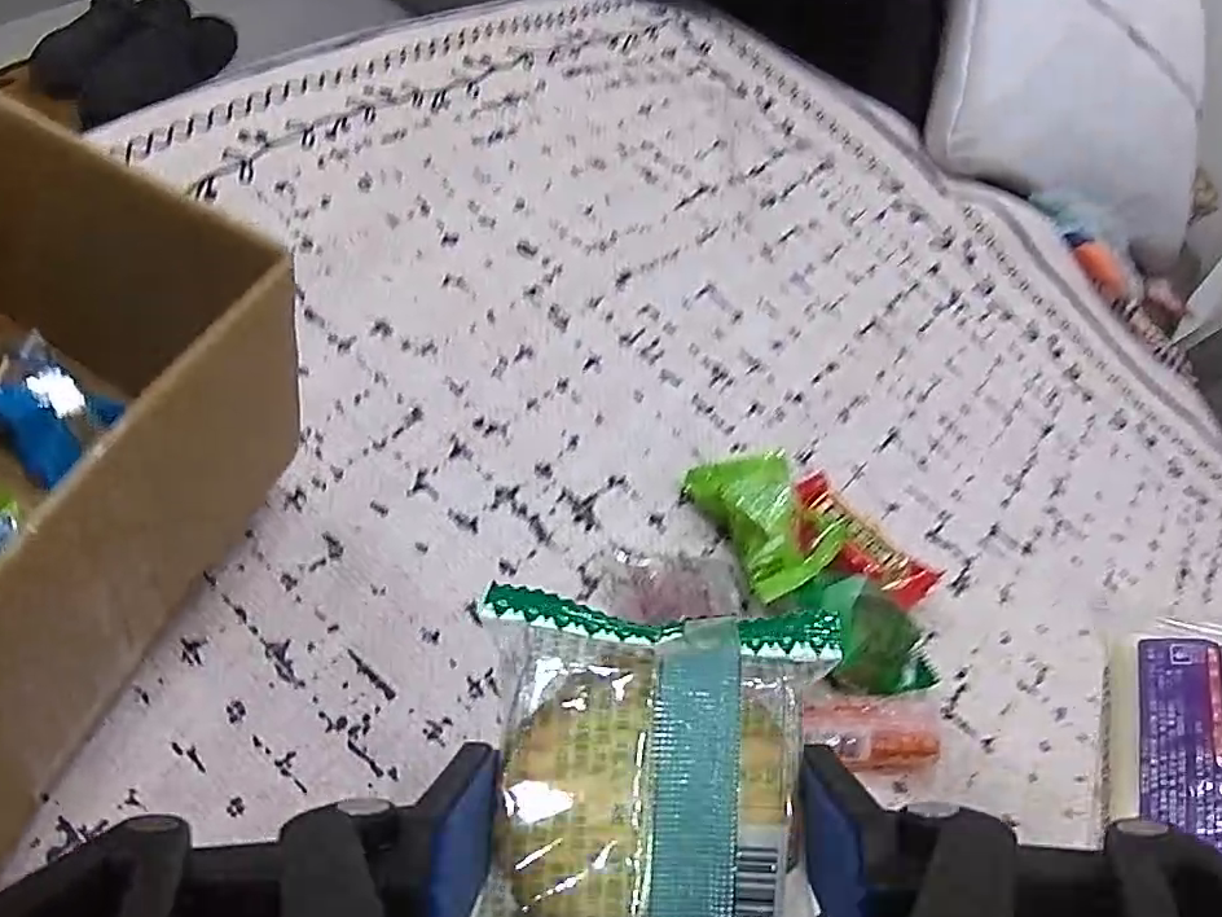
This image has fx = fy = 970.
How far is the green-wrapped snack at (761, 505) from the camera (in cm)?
37.2
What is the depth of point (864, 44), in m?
0.57
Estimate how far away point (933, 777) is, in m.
0.33
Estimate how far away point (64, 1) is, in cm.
102.2
